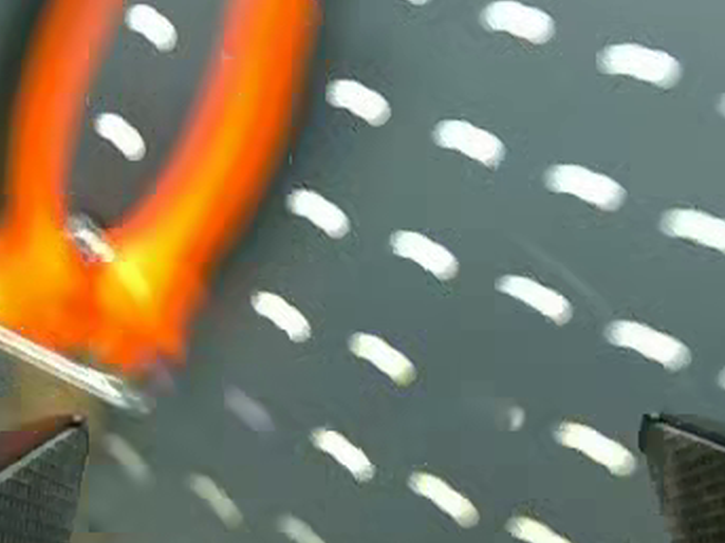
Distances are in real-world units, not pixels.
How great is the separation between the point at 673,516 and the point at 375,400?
0.074 m

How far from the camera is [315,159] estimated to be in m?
0.161

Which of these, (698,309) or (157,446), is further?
(157,446)

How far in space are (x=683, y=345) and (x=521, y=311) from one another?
0.029 metres

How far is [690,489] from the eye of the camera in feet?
0.314

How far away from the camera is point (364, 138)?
0.523 feet

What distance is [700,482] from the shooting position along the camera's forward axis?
93mm

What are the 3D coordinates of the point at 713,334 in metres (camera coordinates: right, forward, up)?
(0.061, 0.151, -0.011)

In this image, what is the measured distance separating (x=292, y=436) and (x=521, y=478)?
0.046 metres

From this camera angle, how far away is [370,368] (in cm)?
16.5

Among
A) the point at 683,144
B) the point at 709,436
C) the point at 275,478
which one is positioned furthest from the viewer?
the point at 275,478

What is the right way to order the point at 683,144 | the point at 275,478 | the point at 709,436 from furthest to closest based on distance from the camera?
the point at 275,478 > the point at 683,144 > the point at 709,436

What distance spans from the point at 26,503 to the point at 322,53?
105 mm

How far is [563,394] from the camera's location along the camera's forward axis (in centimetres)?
15.8

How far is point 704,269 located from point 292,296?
0.243 ft

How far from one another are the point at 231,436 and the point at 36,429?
0.277 feet

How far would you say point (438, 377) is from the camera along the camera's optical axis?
0.534 feet

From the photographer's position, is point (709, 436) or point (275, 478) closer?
point (709, 436)

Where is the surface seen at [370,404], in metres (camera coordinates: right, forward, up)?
(0.002, 0.166, -0.027)

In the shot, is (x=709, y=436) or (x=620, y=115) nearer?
(x=709, y=436)

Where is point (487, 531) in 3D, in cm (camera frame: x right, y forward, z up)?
(2.5, 16.5, -5.2)

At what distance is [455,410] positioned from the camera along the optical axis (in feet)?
0.536

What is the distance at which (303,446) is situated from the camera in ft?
0.558
